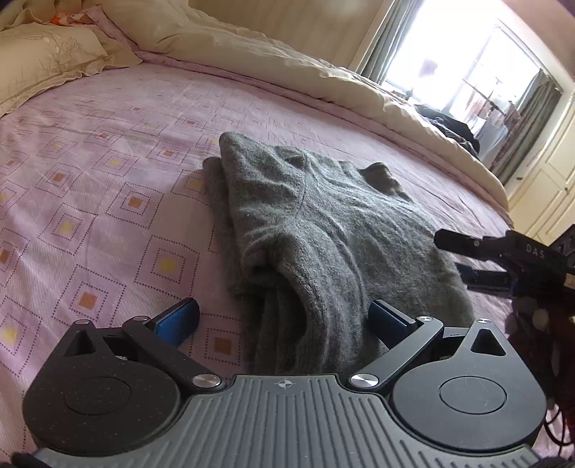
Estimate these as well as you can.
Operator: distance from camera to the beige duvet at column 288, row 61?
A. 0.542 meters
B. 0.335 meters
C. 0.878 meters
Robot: A.
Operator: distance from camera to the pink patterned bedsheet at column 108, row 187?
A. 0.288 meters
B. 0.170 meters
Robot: B.
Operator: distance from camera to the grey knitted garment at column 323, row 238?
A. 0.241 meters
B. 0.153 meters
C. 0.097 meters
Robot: B.
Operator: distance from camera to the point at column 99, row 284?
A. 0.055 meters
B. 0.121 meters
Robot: B.
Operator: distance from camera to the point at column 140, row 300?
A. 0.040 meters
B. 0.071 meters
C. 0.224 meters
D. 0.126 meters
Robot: D.
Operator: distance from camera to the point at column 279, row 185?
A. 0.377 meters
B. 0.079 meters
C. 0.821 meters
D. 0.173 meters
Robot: D.
